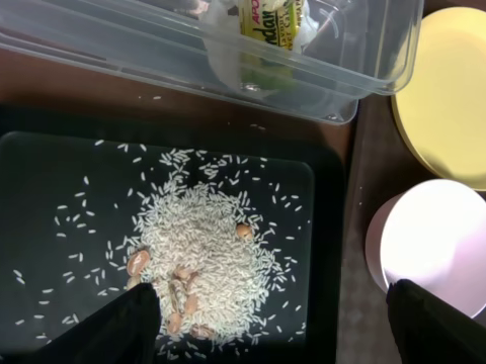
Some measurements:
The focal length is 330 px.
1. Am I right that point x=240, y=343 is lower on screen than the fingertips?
Yes
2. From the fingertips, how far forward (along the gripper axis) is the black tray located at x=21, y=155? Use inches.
6.0 in
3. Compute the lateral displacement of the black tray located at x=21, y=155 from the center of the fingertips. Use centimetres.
18.3 cm left
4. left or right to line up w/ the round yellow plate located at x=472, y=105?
Right
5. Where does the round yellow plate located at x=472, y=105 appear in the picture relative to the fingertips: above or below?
Above
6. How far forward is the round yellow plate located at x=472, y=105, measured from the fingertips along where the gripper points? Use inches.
10.8 in
